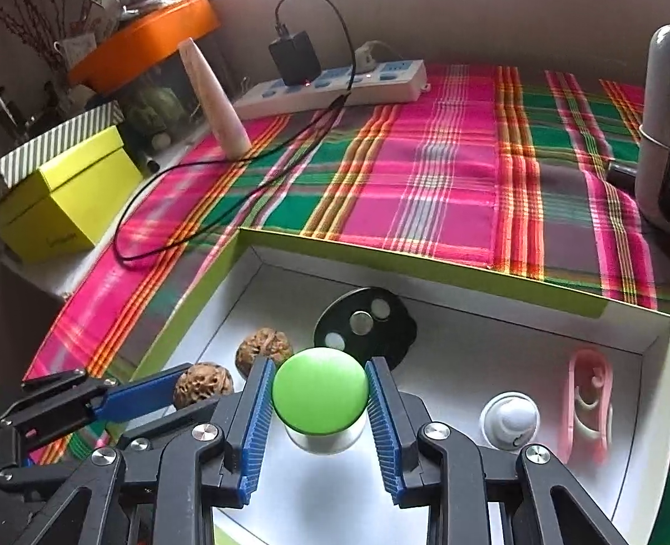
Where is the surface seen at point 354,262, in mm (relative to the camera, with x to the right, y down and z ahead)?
(10, -5, 174)

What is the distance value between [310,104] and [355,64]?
7.6 centimetres

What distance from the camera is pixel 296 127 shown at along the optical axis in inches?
14.22

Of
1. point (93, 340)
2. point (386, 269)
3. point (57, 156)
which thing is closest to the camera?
point (386, 269)

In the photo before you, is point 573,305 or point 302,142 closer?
point 573,305

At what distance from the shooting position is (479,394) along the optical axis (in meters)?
0.134

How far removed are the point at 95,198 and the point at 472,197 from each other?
16.71 inches

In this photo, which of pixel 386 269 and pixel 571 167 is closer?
pixel 386 269

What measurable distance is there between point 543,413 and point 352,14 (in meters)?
0.527

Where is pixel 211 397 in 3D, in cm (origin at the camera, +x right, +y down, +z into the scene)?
(-5.3, 5.4, 13.5)

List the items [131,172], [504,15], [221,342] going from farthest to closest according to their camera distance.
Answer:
[131,172] → [504,15] → [221,342]

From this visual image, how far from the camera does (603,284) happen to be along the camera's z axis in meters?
0.145

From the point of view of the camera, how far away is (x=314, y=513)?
122 millimetres

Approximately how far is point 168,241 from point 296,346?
18.5 cm

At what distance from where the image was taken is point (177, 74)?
43.2 cm

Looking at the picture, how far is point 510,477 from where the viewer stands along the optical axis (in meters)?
0.063

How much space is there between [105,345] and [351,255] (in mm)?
217

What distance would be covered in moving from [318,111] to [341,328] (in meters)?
0.303

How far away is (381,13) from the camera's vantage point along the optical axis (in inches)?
15.21

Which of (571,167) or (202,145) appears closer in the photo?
(571,167)

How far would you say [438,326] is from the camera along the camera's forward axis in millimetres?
161

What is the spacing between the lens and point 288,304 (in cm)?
19.9

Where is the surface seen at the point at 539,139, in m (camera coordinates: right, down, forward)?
(0.171, -0.111, 0.233)
